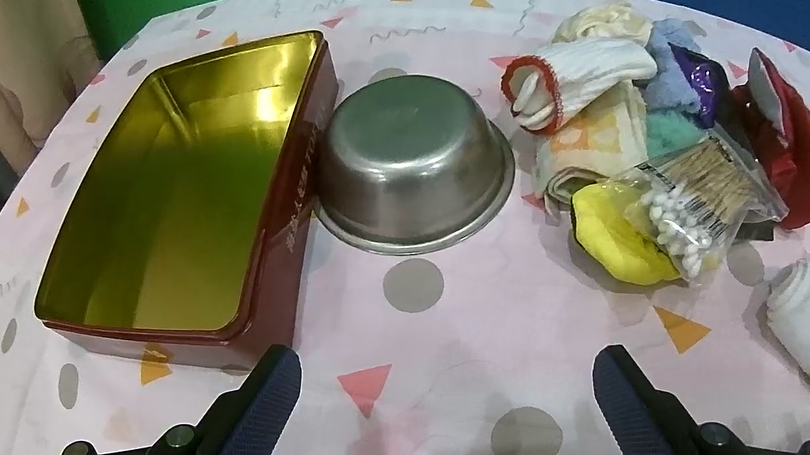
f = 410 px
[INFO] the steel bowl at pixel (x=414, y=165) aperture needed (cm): 11.7
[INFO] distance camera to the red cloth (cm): 18.3
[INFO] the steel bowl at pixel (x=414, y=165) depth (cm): 20.7
